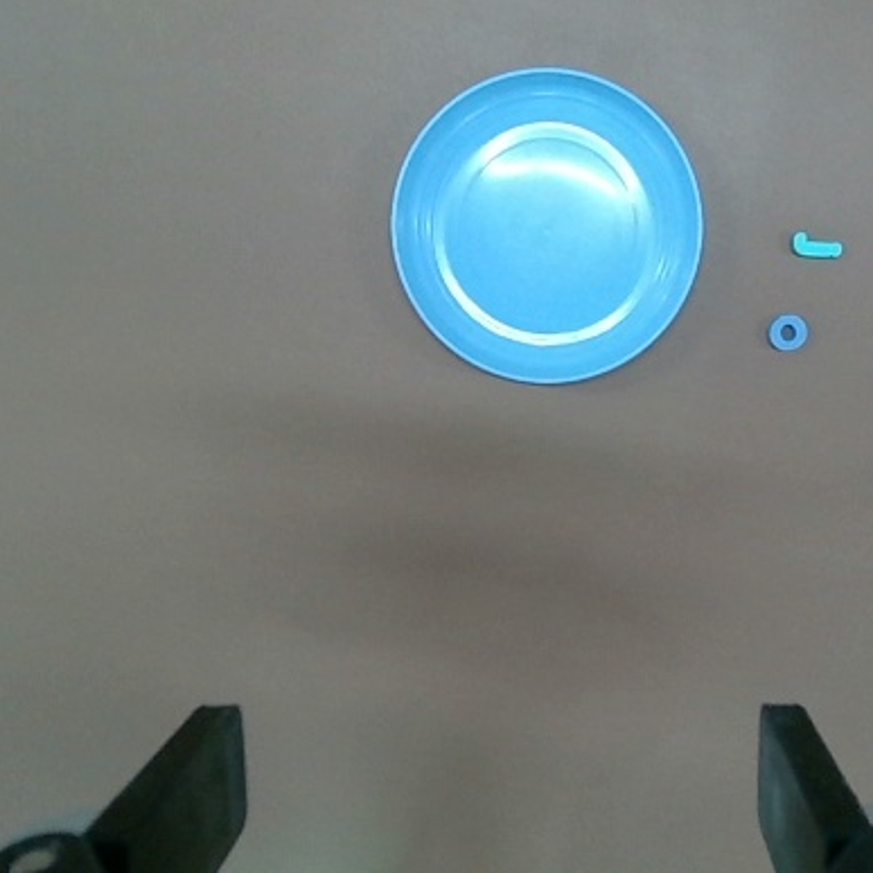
I'm trying to aim at the blue plate at pixel x=547, y=226 — tell me the sideways and up/down shift. Answer in centimetres.
Answer: right: 0.1, up: 13.5
Suppose you drive the end effector forward by 80cm. Would you still come up short of the blue plate at pixel x=547, y=226? (yes/no)
Answer: No
